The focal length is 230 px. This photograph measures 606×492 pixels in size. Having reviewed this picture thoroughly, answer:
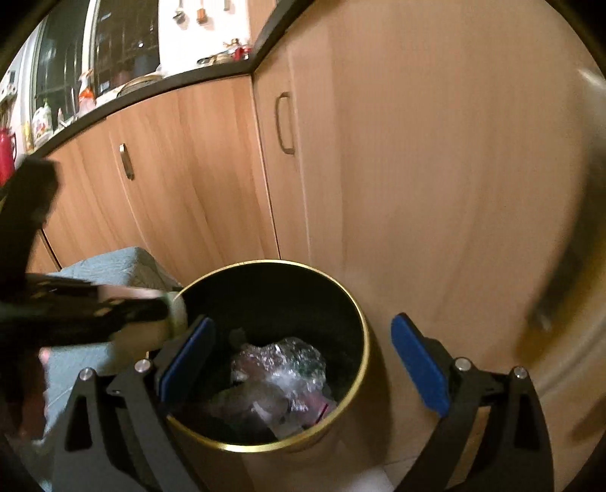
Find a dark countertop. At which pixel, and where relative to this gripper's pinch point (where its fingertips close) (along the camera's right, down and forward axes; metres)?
(159, 89), offset (-0.365, -0.445, 0.264)

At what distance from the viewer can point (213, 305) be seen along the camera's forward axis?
308 mm

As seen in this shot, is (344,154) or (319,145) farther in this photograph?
(319,145)

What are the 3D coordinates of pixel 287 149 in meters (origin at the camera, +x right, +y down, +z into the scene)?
(-0.028, -0.172, 0.365)

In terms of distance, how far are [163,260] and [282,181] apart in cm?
46.8

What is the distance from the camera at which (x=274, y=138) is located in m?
0.437

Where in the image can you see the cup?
(178, 310)

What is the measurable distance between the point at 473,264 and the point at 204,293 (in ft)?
0.992

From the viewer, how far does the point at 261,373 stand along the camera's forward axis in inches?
12.39

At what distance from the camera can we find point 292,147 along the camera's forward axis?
13.49 inches

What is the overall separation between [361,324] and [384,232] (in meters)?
0.089

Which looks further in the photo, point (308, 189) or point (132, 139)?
point (132, 139)

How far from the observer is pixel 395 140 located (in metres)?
0.134

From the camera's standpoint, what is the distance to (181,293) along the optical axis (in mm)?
266

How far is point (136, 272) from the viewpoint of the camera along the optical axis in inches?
11.40

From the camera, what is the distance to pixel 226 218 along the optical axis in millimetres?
655

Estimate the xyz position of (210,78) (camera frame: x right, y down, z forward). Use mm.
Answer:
(-238, -440, 434)

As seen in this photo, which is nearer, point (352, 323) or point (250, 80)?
point (352, 323)

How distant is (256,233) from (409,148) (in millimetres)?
633
